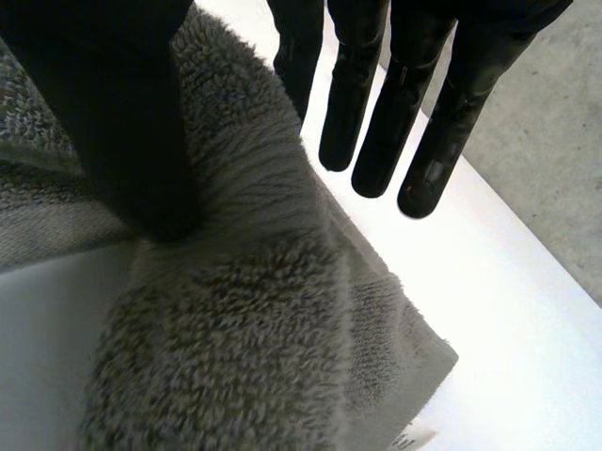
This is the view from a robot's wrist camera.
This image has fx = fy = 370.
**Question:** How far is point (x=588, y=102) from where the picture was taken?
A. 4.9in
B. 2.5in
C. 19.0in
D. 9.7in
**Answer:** C.

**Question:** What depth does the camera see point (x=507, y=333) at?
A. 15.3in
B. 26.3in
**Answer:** A.

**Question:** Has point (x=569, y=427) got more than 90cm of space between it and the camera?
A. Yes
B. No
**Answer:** B.

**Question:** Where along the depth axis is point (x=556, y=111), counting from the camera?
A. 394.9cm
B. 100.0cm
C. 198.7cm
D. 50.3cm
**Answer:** D.

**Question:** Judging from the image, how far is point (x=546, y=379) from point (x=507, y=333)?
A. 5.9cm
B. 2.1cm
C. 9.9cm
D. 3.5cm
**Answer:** A.

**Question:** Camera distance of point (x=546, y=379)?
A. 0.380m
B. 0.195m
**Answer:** A.

